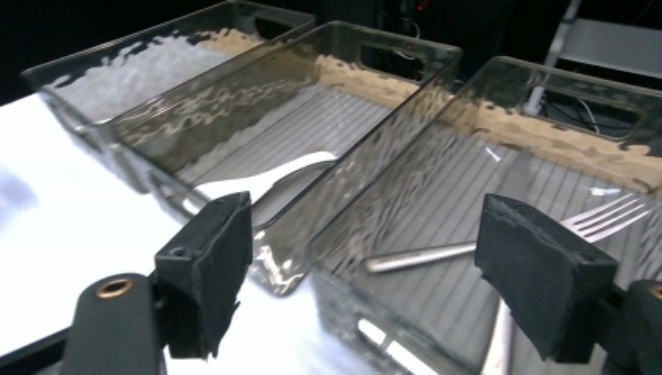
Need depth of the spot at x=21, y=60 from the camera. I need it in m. Approximately 0.725 meters.
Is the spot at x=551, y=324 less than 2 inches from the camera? No.
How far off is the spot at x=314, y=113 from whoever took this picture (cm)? Approximately 37.5 centimeters.
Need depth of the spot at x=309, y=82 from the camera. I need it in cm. Approximately 39.8 centimeters.
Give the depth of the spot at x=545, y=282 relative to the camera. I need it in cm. Approximately 7.3 centimeters.
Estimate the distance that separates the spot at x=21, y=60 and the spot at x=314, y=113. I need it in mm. Approximately 760 millimeters.
